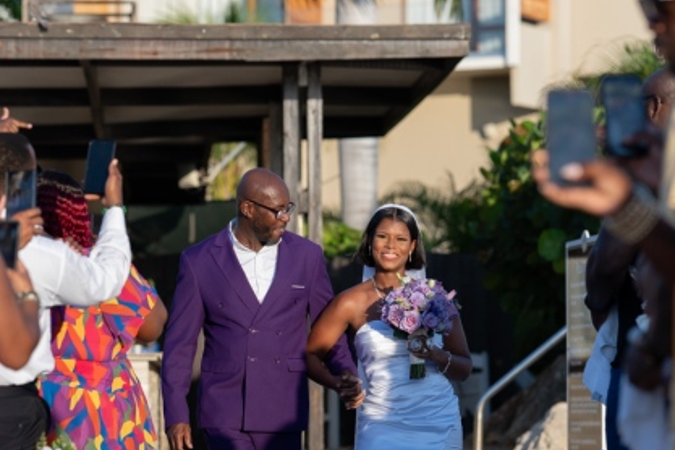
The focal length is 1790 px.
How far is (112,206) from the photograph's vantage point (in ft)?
17.8

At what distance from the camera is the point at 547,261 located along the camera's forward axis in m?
17.4

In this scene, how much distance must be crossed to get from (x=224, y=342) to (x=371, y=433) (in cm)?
79

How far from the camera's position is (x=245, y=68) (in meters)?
15.1

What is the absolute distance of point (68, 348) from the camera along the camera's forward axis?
6.65 meters

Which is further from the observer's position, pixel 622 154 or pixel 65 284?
pixel 65 284

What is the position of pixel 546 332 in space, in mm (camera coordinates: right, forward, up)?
(2106, 18182, -1089)

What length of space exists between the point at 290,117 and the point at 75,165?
223 inches

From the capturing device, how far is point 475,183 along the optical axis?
27676 mm

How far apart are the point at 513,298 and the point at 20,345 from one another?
13852 millimetres

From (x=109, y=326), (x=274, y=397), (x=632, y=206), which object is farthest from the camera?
(x=274, y=397)

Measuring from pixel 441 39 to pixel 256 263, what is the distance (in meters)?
5.71

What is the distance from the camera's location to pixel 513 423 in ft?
61.8

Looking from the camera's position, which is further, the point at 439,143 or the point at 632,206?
the point at 439,143

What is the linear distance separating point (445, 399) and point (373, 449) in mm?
419

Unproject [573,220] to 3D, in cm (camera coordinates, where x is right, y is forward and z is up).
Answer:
(225, 1720, 4)

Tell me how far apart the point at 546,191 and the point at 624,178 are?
5.6 inches

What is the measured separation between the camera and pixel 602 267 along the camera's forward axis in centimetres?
620

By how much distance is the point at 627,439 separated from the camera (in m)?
3.76

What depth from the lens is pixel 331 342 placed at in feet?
27.1

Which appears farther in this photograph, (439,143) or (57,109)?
(439,143)

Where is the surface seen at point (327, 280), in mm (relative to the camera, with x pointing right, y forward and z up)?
(-47, 8701, -272)

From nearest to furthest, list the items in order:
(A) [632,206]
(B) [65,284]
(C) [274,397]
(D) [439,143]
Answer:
1. (A) [632,206]
2. (B) [65,284]
3. (C) [274,397]
4. (D) [439,143]
